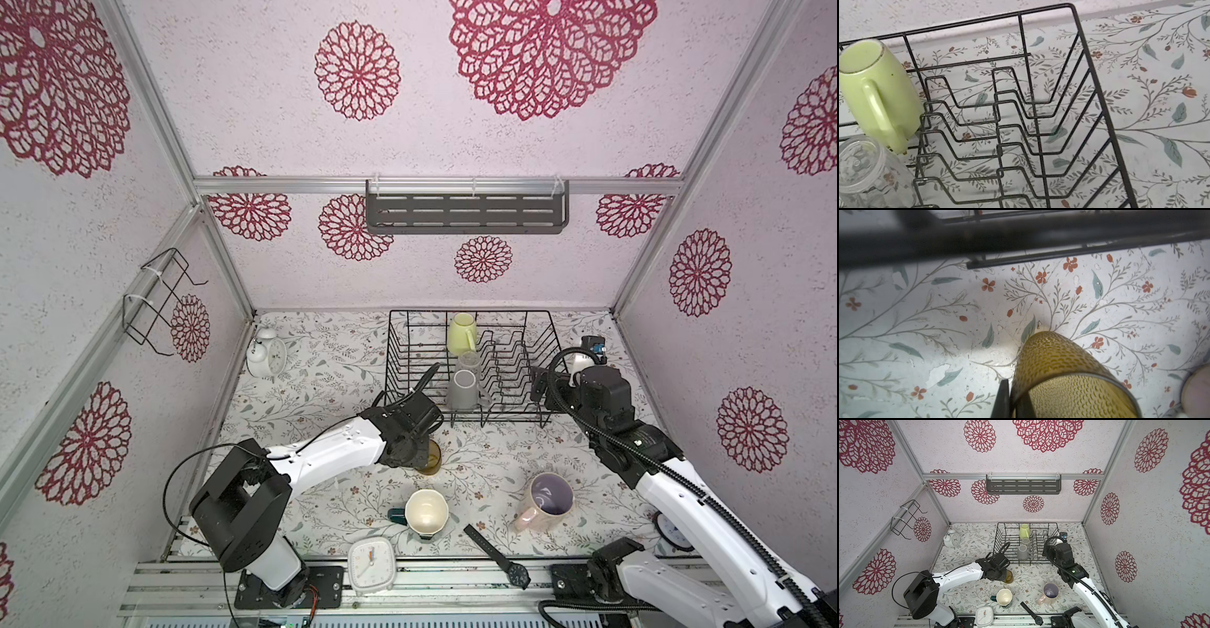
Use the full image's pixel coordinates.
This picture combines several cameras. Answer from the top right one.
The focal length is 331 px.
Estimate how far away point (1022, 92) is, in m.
0.47
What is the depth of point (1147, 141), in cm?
38.9
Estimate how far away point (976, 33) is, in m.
0.56
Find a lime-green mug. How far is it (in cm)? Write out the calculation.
Location: (878, 88)
Opposite edges: (851, 112), (911, 82)
Size in pixels = √((911 - 851)² + (112 - 82)²) = 67 px
True size ≈ 7.6 cm
Distance = focal length × true size / size in pixels = 331 × 7.6 / 67 = 37.5 cm
